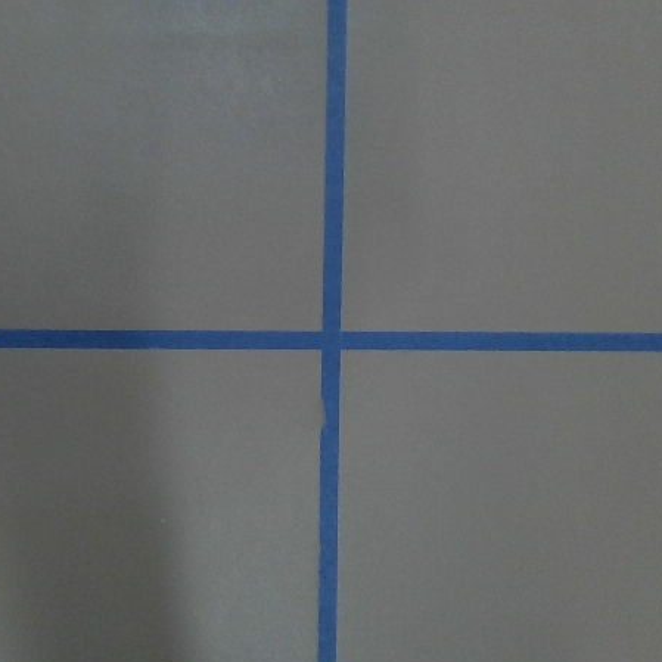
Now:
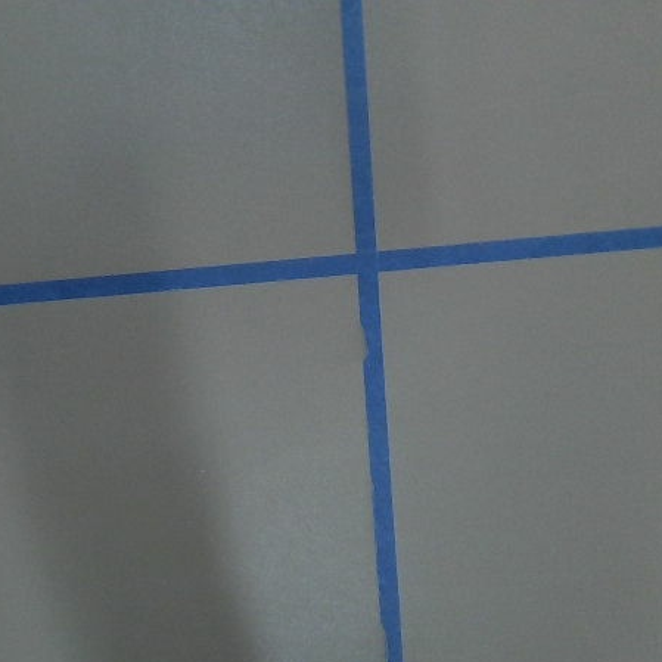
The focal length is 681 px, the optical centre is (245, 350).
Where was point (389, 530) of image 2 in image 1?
[333, 590]
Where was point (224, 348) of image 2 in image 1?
[194, 407]
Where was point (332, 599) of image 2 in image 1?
[273, 653]
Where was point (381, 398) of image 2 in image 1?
[334, 466]
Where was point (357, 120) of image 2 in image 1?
[333, 212]
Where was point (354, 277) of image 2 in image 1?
[318, 352]
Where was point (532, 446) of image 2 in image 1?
[469, 522]
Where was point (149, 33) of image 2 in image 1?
[154, 117]
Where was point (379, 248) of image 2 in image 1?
[343, 328]
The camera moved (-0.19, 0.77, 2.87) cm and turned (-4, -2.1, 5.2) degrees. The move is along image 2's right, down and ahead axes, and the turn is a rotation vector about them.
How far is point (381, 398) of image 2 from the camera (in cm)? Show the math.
In image 1: (334, 466)
Lens distortion: small
With the camera's turn undone = (334, 466) rotated by (4, 2.1, -5.2) degrees = (367, 409)
Parallax in x = 367 - 381 = -14 px
Pixels from centre = 367 - 245 = 122 px
Depth = (focal length · move right - pixels from centre · move ahead) / parallax = (681 · (-0.19) - 122 · 2.87) / (-14) = (-129.39 - 350.14) / (-14) = -479.53 / (-14) = 34.3 cm
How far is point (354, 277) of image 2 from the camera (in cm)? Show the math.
In image 1: (318, 352)
Lens distortion: small
With the camera's turn undone = (318, 352) rotated by (4, 2.1, -5.2) degrees = (341, 297)
Parallax in y = 297 - 277 = 20 px
Pixels from centre = 297 - 350 = -53 px
Depth = (focal length · move down - pixels from centre · move ahead) / parallax = (681 · 0.77 - (-53) · 2.87) / 20 = (524.37 - (-152.11)) / 20 = 676.48 / 20 = 33.8 cm
